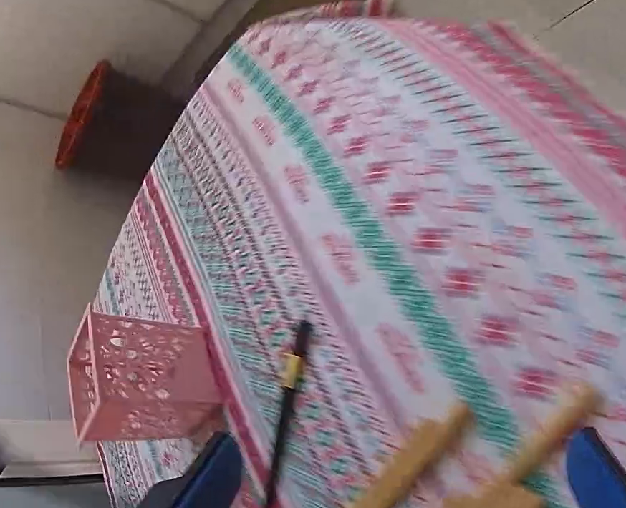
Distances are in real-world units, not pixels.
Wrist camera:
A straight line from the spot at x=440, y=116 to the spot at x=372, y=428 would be 17.0cm long.
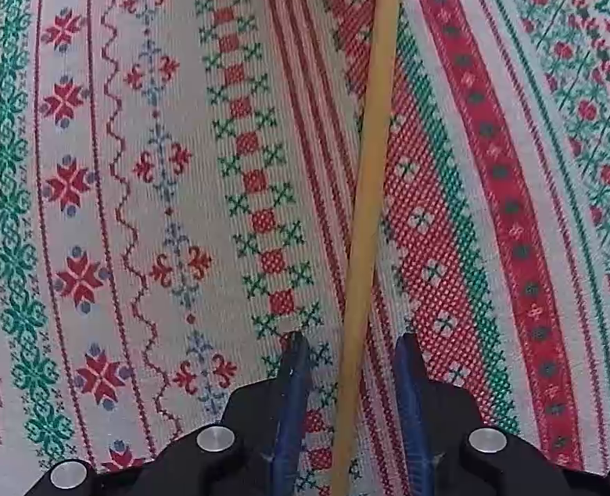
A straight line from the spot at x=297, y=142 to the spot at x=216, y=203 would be 2.8cm long.
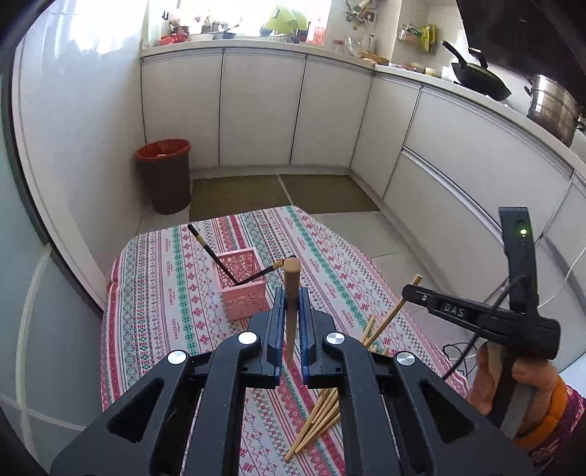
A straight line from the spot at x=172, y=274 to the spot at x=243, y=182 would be 88.3cm long.
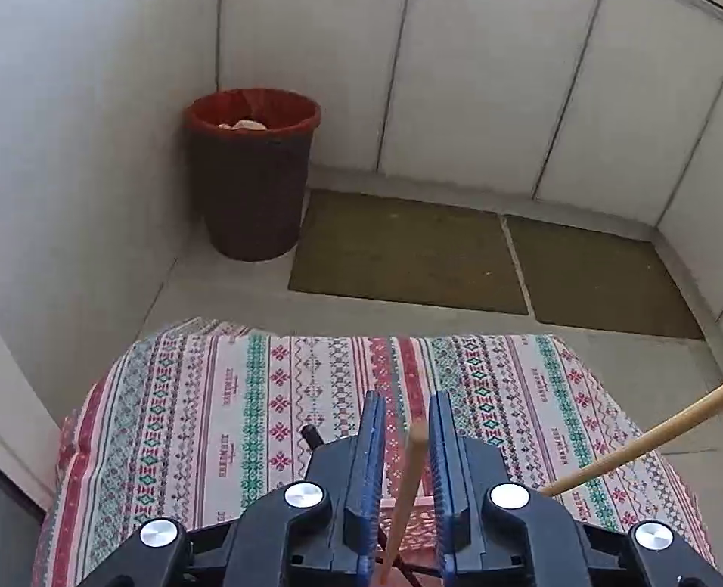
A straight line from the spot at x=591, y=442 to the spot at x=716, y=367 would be 75.7cm long.
